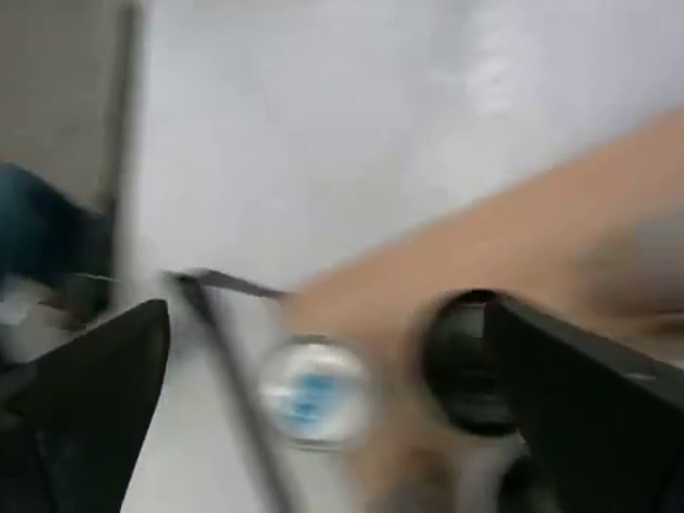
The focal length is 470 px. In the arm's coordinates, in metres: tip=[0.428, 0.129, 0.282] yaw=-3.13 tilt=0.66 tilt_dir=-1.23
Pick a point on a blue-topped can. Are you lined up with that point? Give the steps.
Blue-topped can: pixel (314, 389)
Where the gripper would land if it went straight down: (379, 359)
Offset right in the image ≈ -0.022 m
Offset up in the image ≈ -0.016 m
Image right, in the arm's axes = (cos(yaw), sin(yaw)) = (cos(-3.13), sin(-3.13)) = (-1.000, -0.012)
Image up, in the arm's axes = (-sin(yaw), cos(yaw)) = (0.012, -1.000)
Move = offset right × image right + offset up × image up = -0.022 × (-1.000, -0.012) + (-0.016) × (0.012, -1.000) = (0.022, 0.016) m
Goal = tip + move = (0.428, 0.129) + (0.022, 0.016) = (0.450, 0.145) m
Distance to move = √(0.022² + 0.016²) = 0.027 m
Lined up (within 0.02 m)? 0.027 ≥ 0.02, so no
